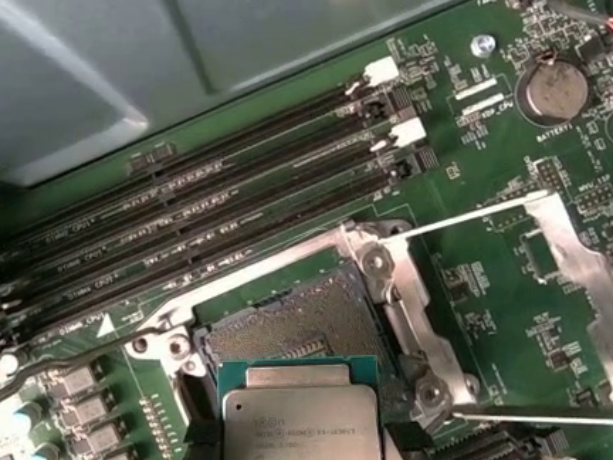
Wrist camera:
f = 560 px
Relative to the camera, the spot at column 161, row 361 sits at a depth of 187 millimeters.
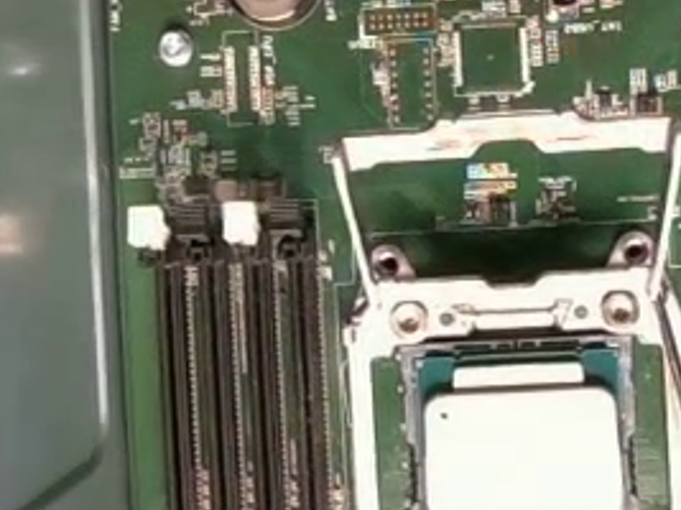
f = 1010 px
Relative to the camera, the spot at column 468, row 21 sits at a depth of 223 millimeters.
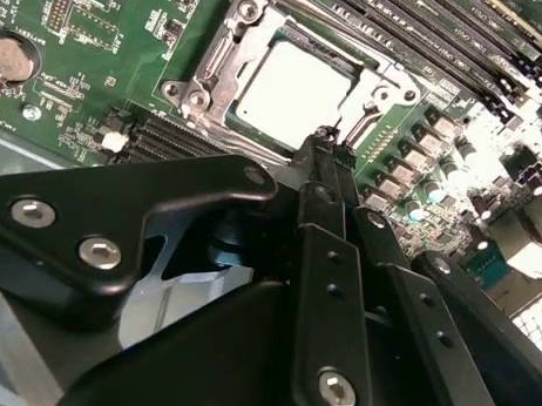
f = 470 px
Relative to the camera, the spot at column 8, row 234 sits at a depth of 69 millimeters.
